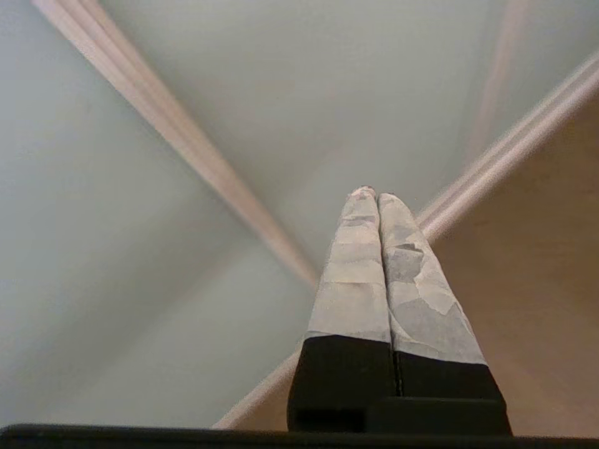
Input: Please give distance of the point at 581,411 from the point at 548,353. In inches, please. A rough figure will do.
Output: I'd say 5 in.
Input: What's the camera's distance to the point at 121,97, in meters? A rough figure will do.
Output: The depth is 0.28 m.
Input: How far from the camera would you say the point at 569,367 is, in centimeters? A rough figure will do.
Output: Maybe 77 cm.
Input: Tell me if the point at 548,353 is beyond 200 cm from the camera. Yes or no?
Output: No
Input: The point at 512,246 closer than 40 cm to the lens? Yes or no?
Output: No
